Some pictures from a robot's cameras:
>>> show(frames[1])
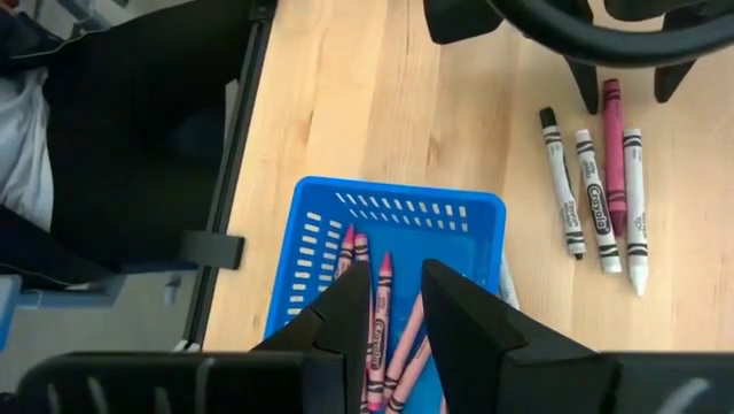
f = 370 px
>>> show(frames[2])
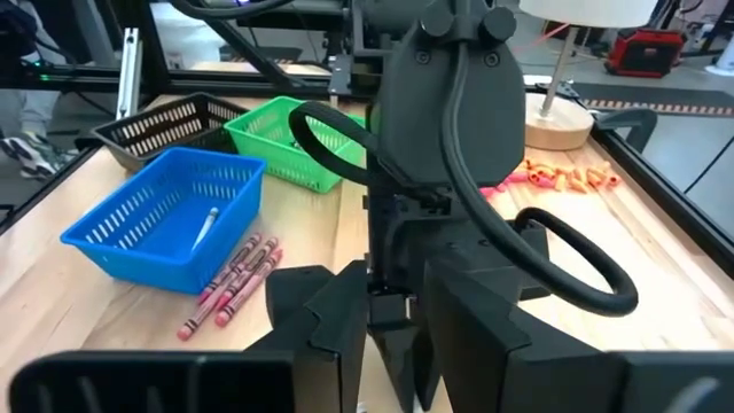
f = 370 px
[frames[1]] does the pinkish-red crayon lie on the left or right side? right
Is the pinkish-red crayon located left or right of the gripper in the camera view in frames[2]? left
